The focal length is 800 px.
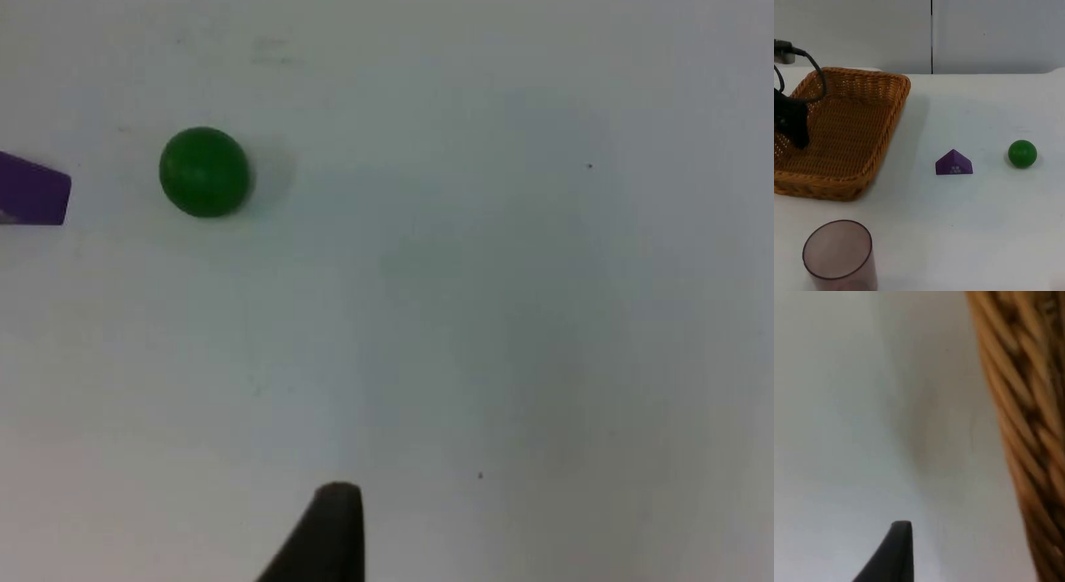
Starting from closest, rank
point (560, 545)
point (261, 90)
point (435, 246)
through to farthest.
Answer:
point (560, 545) → point (435, 246) → point (261, 90)

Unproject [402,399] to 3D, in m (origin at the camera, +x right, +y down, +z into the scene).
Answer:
(0.007, 0.052, 0.380)

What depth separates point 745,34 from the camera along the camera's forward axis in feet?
1.445

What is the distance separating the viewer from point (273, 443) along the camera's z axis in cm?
37.7

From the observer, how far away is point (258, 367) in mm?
392

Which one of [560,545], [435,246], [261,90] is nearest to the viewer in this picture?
[560,545]

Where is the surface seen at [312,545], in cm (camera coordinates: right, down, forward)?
(-0.9, 2.9, 9.1)

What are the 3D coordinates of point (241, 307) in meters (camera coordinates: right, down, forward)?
(-0.073, 0.008, 0.405)

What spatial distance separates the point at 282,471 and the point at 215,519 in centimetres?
3.6

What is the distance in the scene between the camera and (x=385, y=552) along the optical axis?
1.164ft

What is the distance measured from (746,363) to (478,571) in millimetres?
157

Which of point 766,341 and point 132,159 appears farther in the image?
point 132,159

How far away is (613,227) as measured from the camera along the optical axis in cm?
40.5

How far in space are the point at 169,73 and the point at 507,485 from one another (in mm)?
291

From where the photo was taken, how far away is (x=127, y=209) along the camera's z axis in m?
0.431

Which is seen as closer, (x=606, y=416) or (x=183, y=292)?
(x=606, y=416)

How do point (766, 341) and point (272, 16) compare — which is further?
point (272, 16)

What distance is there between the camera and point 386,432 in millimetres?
375

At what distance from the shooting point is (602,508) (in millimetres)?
354

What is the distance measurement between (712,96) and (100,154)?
32.7 cm

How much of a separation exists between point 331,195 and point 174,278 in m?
0.091

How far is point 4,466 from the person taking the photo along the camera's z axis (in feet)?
1.261

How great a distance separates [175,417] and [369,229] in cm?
13.3
